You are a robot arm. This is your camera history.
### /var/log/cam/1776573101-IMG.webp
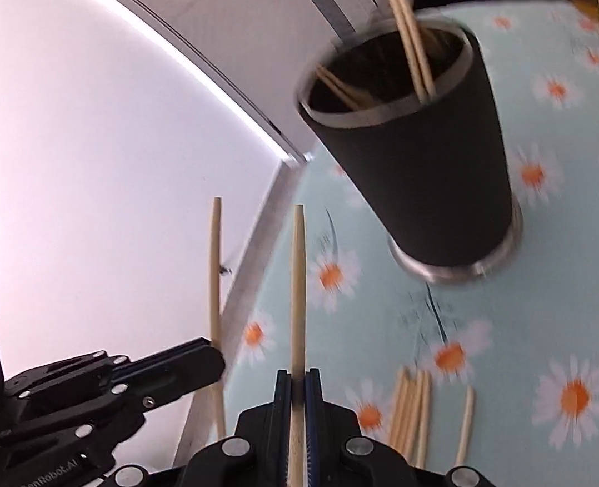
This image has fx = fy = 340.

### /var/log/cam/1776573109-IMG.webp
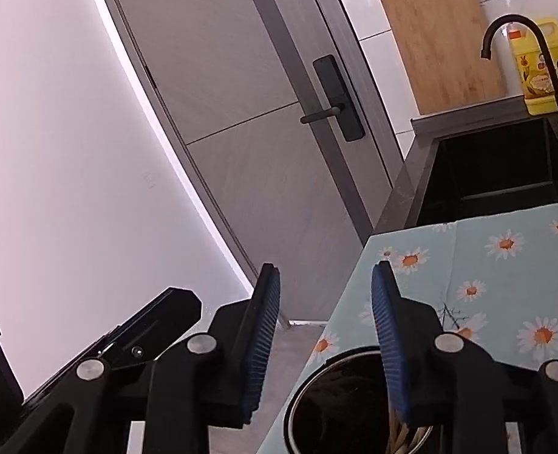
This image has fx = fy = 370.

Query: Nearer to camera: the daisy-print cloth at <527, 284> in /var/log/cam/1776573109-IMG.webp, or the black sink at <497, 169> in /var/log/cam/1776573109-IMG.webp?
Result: The daisy-print cloth.
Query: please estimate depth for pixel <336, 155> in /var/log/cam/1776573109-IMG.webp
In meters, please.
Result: 1.221 m.
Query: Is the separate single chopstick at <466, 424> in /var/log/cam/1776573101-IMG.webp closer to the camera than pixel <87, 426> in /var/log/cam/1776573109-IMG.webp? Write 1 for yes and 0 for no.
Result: 0
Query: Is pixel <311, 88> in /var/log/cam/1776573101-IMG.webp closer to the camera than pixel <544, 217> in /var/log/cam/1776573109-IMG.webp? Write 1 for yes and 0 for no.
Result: 1
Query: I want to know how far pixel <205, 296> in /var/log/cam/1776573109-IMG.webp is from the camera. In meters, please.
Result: 1.691 m.
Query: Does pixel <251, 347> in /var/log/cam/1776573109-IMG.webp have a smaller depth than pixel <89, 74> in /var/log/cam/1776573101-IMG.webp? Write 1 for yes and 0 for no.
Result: 1
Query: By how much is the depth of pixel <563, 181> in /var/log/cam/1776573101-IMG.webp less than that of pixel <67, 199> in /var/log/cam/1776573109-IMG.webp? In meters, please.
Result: 1.001 m.
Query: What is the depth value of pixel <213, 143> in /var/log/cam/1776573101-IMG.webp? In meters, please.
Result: 1.565 m.
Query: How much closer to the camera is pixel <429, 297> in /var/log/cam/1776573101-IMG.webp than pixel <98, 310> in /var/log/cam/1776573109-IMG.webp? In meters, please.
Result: 1.032 m.
